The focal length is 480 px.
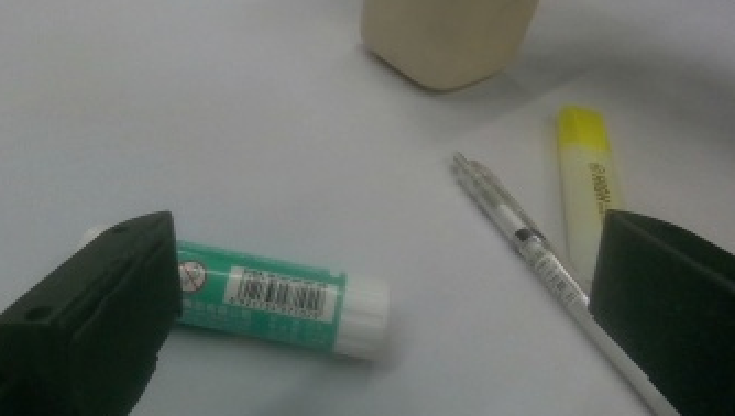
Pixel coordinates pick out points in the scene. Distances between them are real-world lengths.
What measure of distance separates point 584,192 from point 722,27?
0.348m

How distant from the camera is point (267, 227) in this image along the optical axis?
0.191 metres

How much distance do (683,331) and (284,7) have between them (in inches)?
12.61

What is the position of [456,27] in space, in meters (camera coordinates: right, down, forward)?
(0.045, -0.093, 0.247)

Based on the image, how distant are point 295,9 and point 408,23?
0.111 metres

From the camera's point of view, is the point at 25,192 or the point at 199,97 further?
the point at 199,97

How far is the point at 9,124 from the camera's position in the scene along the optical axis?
0.679 feet

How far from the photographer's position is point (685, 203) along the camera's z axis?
24.9 cm

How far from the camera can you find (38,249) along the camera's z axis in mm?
165

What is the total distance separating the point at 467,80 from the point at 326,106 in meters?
0.087

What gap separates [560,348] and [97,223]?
7.00 inches

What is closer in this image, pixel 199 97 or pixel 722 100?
pixel 199 97

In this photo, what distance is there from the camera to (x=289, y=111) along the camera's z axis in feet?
0.813

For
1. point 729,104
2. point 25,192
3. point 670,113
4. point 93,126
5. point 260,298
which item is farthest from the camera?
point 729,104

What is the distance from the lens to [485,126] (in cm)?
26.8

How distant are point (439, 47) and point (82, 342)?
0.234m

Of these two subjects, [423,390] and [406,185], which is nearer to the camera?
[423,390]

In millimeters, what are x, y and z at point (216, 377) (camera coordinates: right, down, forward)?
(-47, 52, 146)

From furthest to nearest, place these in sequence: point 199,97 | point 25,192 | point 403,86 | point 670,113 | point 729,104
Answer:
point 729,104 → point 670,113 → point 403,86 → point 199,97 → point 25,192

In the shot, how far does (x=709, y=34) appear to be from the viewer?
16.70 inches

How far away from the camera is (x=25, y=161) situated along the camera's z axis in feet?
0.633

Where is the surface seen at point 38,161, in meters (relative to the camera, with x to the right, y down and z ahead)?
(-0.140, -0.020, 0.194)

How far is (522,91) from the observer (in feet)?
0.993
